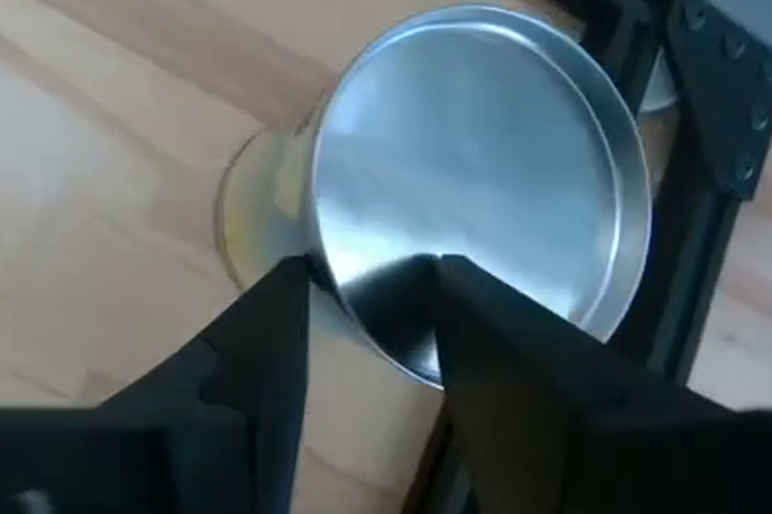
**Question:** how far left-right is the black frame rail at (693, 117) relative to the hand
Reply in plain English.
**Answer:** Relative to the jaws, the side-to-side position of the black frame rail at (693, 117) is 131 millimeters to the right.

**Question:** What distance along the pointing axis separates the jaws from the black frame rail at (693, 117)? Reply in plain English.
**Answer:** The black frame rail at (693, 117) lies ahead of the gripper tips, along the gripper axis, by 130 millimeters.

